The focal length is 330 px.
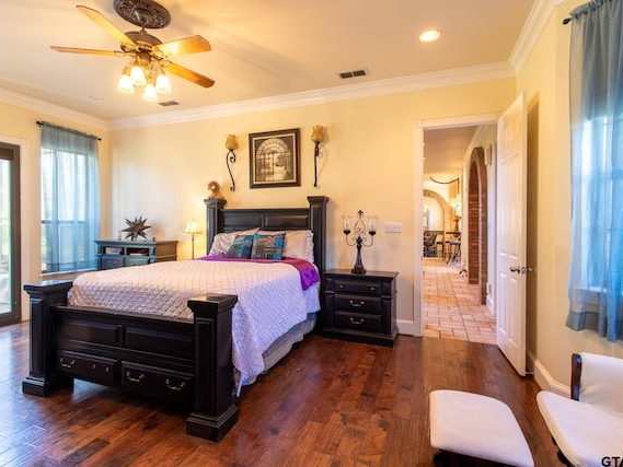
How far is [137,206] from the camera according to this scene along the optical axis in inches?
204

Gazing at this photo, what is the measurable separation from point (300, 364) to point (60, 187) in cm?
427

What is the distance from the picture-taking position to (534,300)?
9.41ft

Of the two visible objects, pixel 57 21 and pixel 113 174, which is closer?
pixel 57 21

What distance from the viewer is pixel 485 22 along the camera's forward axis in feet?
9.01

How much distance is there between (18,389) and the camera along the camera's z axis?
2444mm

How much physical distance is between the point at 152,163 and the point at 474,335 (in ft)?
16.5

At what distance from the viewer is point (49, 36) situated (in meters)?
2.87

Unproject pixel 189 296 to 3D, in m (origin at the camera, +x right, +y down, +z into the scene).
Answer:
(-0.78, 0.40, 2.11)

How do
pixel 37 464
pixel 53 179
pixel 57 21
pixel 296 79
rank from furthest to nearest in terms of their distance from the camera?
1. pixel 53 179
2. pixel 296 79
3. pixel 57 21
4. pixel 37 464

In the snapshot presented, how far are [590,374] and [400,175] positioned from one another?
2.65 metres

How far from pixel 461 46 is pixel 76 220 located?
17.7 feet

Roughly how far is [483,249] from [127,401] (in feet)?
17.9

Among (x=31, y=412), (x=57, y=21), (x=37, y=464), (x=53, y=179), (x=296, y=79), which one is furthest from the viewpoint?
(x=53, y=179)

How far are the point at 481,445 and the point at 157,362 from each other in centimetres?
181

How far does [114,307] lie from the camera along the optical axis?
2.32 metres

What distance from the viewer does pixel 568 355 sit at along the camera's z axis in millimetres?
2253

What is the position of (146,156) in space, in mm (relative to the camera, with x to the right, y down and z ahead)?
(-2568, -1190, 5129)

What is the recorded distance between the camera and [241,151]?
458cm

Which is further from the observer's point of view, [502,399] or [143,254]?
[143,254]

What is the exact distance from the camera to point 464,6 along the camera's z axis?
2537mm

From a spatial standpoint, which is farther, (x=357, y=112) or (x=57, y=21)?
(x=357, y=112)

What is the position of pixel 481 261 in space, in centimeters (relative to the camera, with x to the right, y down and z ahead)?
(280, 47, 556)
